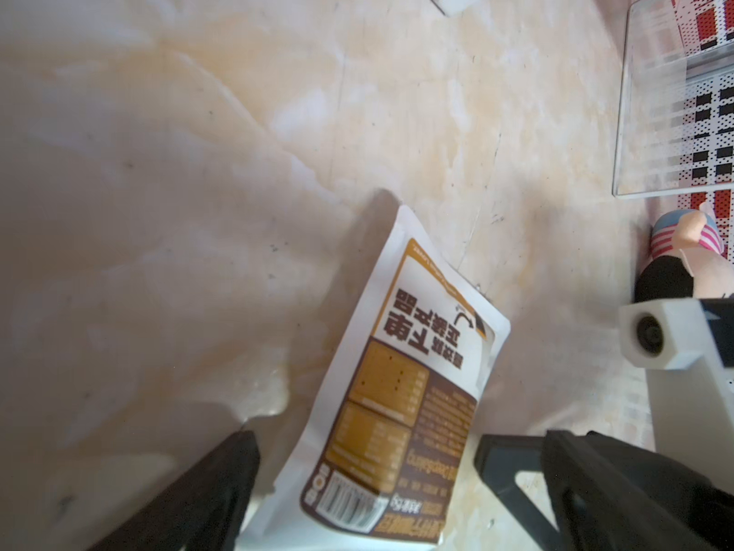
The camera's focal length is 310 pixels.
- Depth-wise, point x=320, y=342 or point x=188, y=96: which comes first? Reply in plain English.
- It looks like point x=188, y=96 is nearer.
- Depth-wise, point x=451, y=68 or point x=343, y=402: which comes first? Reply in plain English.
- It looks like point x=343, y=402 is nearer.
- Depth-wise, point x=85, y=452 or point x=543, y=83: which comes first? Reply in plain English.
- It looks like point x=85, y=452 is nearer.
